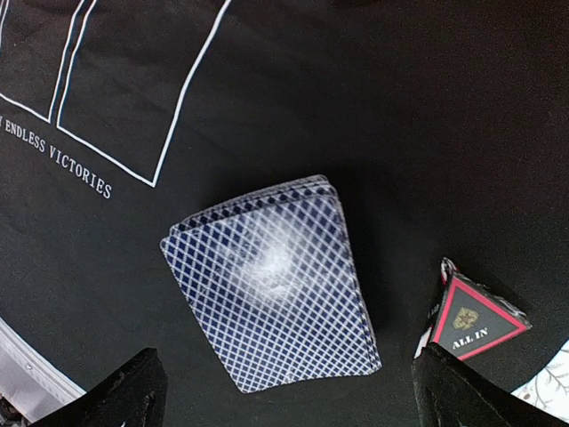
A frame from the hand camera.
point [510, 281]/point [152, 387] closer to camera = point [152, 387]
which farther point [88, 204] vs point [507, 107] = point [88, 204]
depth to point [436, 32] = 8.7 centimetres
